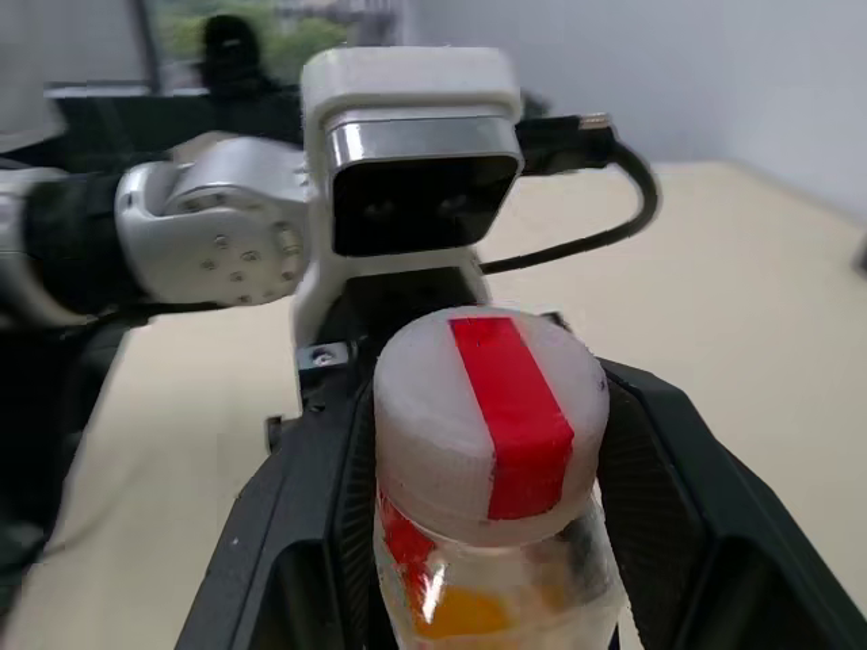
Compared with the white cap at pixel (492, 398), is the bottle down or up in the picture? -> down
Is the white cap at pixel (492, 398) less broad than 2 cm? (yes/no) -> no
